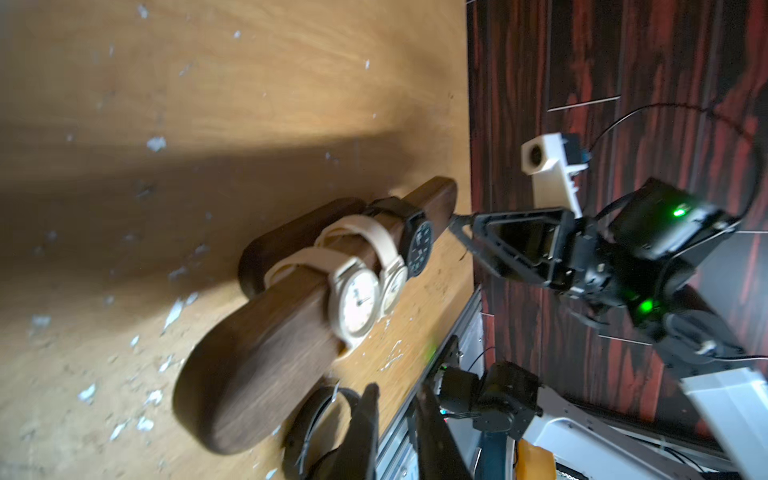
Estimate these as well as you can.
Q: Gripper aimed at the dark watch at 417,241, within 4.2 cm? Yes or no?
A: Yes.
Q: Gripper aimed at the cream watch at 361,225, within 1.4 cm? Yes or no?
A: No.
Q: The gripper needs to line up with the black strap at 321,399; what side-to-side move does that take? In centimetres, please. Leave out the unit. Use signs: + is right.
A: -6.1
